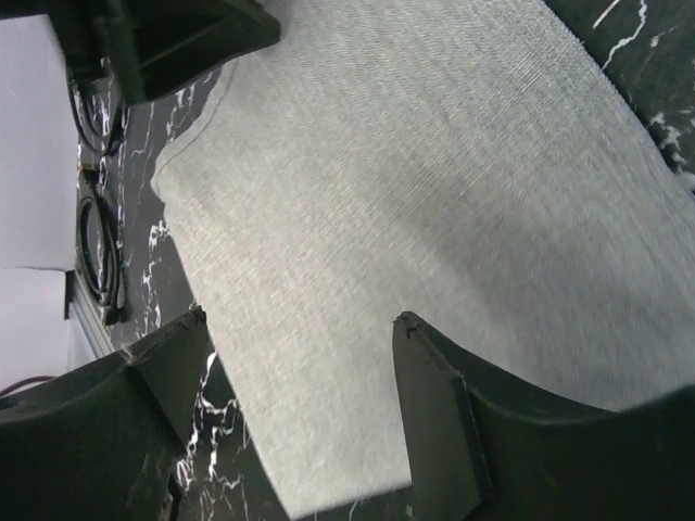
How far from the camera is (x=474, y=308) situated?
18.2 cm

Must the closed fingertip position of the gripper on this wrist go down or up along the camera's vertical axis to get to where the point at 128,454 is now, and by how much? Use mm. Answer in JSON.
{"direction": "down", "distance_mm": 20}

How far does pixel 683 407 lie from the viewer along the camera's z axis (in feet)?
0.130

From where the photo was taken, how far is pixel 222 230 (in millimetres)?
310

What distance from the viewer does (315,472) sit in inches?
10.39

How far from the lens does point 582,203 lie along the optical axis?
5.89 inches

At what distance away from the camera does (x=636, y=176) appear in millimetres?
139

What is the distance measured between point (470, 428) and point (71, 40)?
0.643ft

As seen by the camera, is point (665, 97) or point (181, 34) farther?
point (181, 34)

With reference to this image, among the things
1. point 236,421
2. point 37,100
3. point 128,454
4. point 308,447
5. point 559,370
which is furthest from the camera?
point 37,100

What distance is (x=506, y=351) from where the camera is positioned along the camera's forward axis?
0.174 metres

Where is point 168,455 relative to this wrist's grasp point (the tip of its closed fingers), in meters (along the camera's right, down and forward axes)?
(-0.029, 0.030, -0.033)

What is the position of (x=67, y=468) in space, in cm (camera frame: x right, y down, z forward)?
(-4.2, 3.1, 6.8)

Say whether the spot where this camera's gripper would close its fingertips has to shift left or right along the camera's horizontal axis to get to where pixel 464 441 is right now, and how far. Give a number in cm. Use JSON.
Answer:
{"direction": "right", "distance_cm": 3.7}

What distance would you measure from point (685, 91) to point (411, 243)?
101 mm

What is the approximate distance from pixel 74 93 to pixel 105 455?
1.823 ft

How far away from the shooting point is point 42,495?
62mm

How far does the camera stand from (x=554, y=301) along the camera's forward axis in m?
0.159

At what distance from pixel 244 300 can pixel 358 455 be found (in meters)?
0.122

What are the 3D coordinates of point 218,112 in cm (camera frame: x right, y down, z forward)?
(-8.4, -9.6, 30.2)

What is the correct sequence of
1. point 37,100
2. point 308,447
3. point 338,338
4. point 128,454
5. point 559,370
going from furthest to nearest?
point 37,100 > point 308,447 > point 338,338 > point 559,370 > point 128,454

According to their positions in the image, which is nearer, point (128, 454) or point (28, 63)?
point (128, 454)

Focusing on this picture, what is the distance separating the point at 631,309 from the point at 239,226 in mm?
219

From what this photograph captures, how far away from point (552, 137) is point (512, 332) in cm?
6.8

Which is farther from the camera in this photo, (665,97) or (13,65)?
(13,65)

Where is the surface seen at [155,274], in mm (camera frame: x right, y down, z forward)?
(-177, 13, 424)

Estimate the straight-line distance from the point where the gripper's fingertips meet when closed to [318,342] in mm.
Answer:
107
